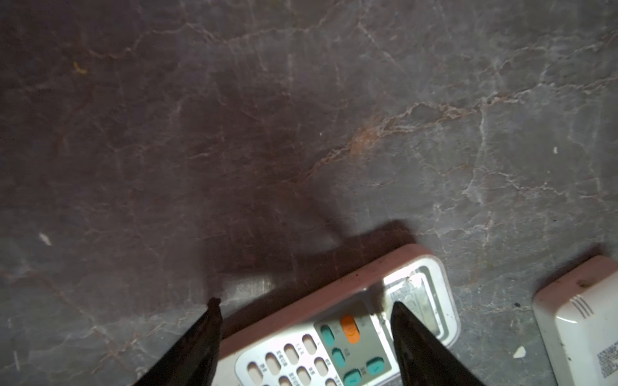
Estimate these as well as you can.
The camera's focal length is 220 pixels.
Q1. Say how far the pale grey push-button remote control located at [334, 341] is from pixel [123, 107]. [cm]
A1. Straight line: 13.2 cm.

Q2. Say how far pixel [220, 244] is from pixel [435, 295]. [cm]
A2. Straight line: 10.7 cm.

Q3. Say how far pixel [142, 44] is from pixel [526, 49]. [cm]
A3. Straight line: 17.2 cm.

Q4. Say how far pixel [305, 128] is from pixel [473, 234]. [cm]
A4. Straight line: 10.7 cm.

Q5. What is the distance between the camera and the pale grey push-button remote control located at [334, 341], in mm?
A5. The camera is 104 mm from the pale grey push-button remote control located at [334, 341].

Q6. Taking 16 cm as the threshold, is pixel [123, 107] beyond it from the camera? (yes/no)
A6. no

